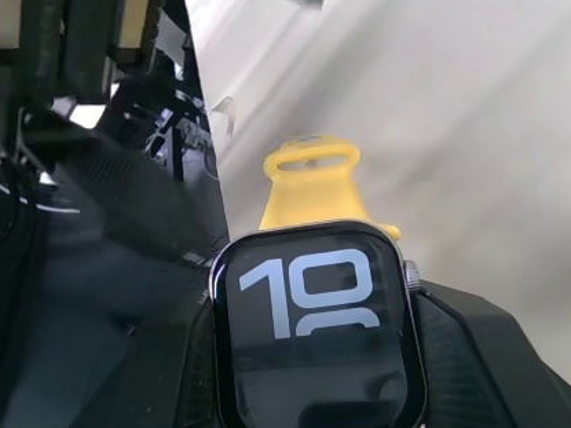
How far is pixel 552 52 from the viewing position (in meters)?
0.162

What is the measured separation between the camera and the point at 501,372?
0.068 metres

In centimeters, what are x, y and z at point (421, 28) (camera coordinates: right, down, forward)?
(5.1, -7.0, 21.3)

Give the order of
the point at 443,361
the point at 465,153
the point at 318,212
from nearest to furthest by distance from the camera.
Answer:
the point at 443,361, the point at 318,212, the point at 465,153

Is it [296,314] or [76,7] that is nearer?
[296,314]

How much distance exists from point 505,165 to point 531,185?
11 millimetres

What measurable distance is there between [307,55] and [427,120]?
0.102m

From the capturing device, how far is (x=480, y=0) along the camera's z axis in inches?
7.59

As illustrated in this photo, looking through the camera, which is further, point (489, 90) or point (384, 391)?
point (489, 90)

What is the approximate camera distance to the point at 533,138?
0.156 meters

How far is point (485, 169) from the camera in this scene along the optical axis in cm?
16.4

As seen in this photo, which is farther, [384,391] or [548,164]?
[548,164]

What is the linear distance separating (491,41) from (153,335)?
5.98 inches

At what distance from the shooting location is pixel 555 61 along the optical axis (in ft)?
0.525

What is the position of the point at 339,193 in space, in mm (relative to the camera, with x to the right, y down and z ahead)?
(12, -4, 126)

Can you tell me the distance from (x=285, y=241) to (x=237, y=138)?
21.2 centimetres

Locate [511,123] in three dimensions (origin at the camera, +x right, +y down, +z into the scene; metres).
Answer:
(0.065, -0.026, 0.163)

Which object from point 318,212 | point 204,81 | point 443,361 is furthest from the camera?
point 204,81

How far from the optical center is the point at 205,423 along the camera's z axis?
8.0cm

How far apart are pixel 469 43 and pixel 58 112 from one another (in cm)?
13.4

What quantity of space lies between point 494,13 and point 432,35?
0.025 meters

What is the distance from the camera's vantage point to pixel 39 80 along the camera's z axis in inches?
5.36

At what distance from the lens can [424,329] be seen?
0.091m
